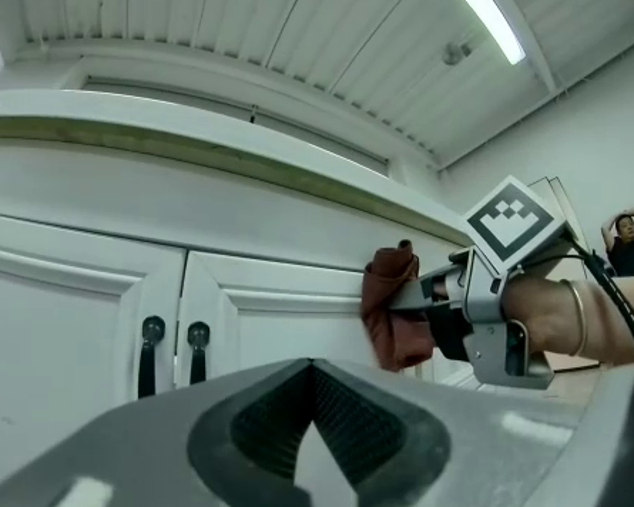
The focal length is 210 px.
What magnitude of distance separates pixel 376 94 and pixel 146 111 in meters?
2.501

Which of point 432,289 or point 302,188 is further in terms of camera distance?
point 302,188

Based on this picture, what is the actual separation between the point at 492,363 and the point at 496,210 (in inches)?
4.83

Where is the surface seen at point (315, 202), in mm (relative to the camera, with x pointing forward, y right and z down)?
(269, -2, -65)

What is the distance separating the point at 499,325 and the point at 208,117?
12.83 inches

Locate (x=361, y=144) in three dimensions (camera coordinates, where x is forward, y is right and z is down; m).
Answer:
(2.313, 0.520, -1.262)

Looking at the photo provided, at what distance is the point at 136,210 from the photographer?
0.519 feet

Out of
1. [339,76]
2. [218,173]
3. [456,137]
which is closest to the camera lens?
[218,173]

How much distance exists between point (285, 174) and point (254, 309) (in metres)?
0.152

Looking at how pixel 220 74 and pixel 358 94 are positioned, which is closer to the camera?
pixel 220 74

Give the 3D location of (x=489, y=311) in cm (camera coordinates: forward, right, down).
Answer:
(13.3, 12.7, 4.2)

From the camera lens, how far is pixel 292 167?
8.96 inches

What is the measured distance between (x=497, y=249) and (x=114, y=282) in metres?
0.305

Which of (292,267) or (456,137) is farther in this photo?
(456,137)

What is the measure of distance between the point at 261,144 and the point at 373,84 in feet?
7.799

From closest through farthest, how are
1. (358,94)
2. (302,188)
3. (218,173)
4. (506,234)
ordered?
(506,234) → (218,173) → (302,188) → (358,94)

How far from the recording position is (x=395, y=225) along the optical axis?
343mm

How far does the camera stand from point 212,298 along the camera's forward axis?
0.176m

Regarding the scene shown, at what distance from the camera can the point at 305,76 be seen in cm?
176.9

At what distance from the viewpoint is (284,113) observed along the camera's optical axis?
191.0cm

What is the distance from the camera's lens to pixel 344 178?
0.853ft

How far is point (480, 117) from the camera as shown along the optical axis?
2026mm

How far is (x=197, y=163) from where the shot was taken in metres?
0.199
